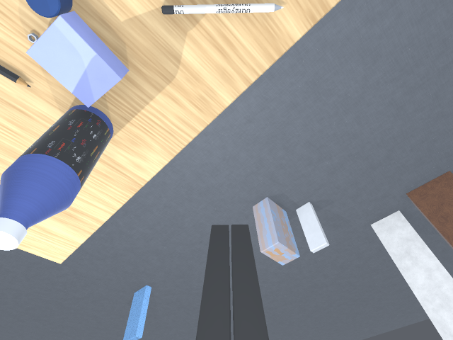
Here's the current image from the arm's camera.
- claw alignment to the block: 17.3 centimeters to the left / 7.1 centimeters up
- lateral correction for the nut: left
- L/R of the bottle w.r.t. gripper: left
